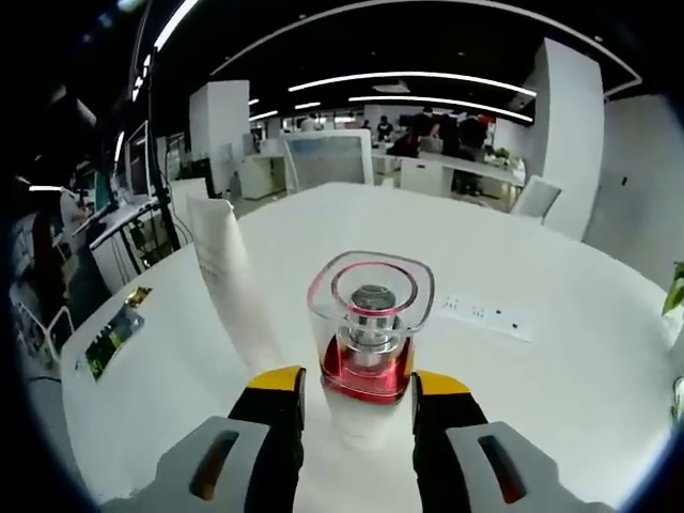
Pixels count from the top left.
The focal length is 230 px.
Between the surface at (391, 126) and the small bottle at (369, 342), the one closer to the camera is the small bottle at (369, 342).
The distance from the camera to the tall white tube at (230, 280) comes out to 0.10 m.
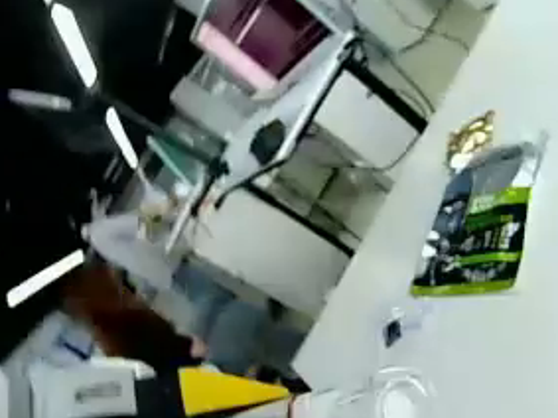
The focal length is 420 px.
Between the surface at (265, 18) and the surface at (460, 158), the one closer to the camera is the surface at (460, 158).
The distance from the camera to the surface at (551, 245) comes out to 0.23 m.
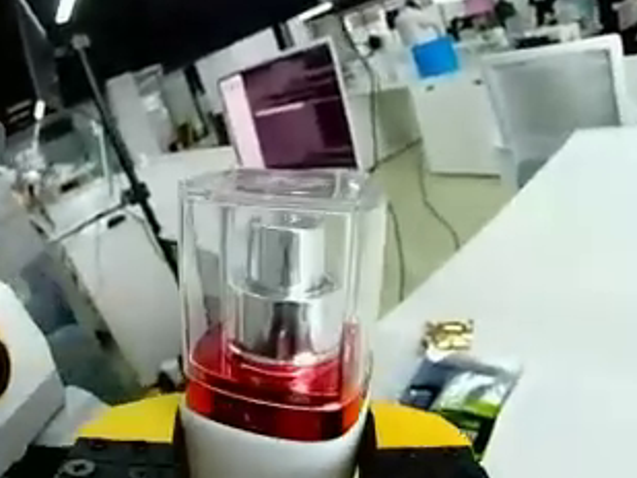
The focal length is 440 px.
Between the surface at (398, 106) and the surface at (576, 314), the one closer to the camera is the surface at (576, 314).
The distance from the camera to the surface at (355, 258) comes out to 0.08 m.
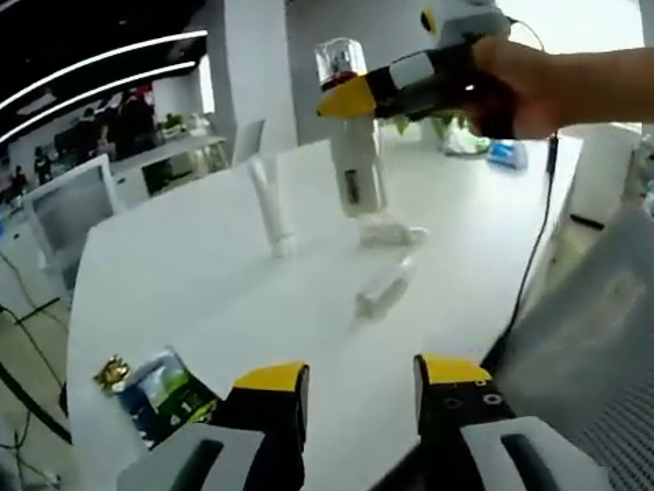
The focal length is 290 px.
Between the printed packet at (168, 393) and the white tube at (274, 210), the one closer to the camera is the printed packet.
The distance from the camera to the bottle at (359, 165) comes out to 0.23 m.
